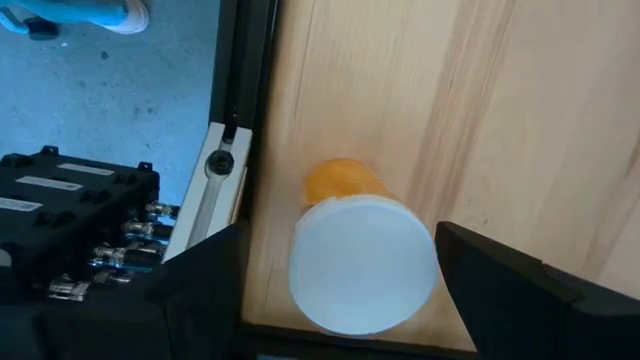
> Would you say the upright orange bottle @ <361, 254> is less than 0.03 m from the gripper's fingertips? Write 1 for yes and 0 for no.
1
